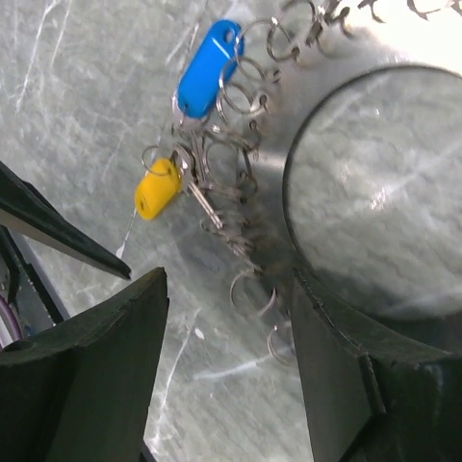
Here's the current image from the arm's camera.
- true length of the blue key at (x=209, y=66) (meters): 0.05
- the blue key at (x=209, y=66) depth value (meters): 0.17
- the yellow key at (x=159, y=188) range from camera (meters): 0.21
